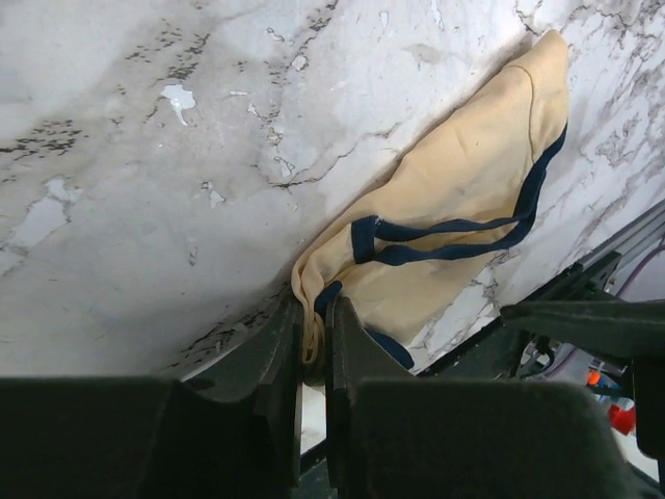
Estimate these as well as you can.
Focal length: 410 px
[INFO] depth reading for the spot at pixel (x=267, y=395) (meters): 0.06
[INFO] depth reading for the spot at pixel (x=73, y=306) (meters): 0.10
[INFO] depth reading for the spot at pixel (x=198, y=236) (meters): 0.12
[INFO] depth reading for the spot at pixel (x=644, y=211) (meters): 0.47
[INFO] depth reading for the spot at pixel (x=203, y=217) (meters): 0.11
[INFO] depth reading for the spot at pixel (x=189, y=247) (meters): 0.12
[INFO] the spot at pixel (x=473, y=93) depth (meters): 0.17
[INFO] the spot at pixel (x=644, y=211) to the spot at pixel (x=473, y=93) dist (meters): 0.43
